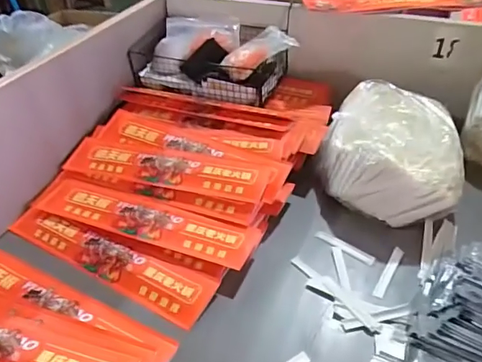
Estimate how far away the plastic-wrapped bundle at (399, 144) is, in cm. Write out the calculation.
Opposite edges: (390, 83), (391, 226)
True size ≈ 22.8 cm
Size in pixels = √((391 − 390)² + (226 − 83)²) = 143 px
Focal length ≈ 450 px
Distance from the camera = focal length × true size ÷ size in pixels = 450 × 22.8 ÷ 143 = 71.7 cm
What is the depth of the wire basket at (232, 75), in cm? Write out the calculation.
Opposite edges: (131, 47), (283, 74)
True size ≈ 29.7 cm
Size in pixels = √((283 − 131)² + (74 − 47)²) = 154 px
Distance from the camera = focal length × true size ÷ size in pixels = 450 × 29.7 ÷ 154 = 86.8 cm
